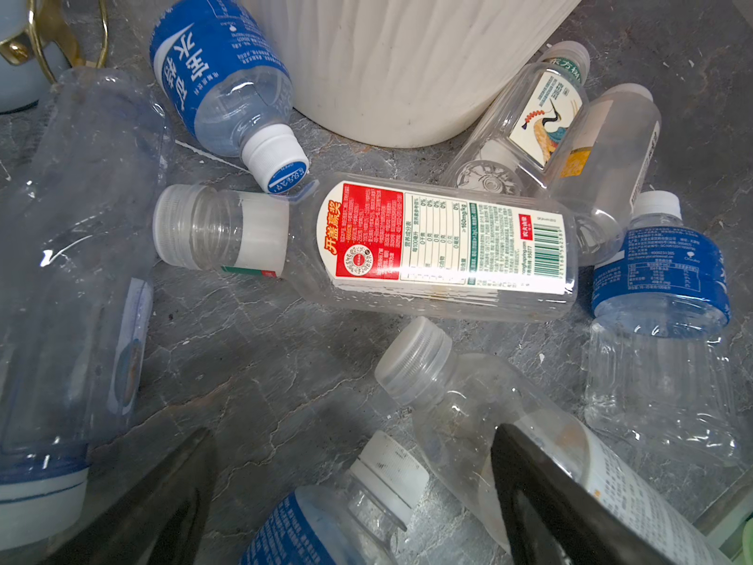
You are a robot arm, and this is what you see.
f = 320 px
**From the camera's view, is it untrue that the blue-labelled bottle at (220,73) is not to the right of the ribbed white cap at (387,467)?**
No

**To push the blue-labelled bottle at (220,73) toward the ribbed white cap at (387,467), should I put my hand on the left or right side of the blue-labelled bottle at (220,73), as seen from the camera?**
Left

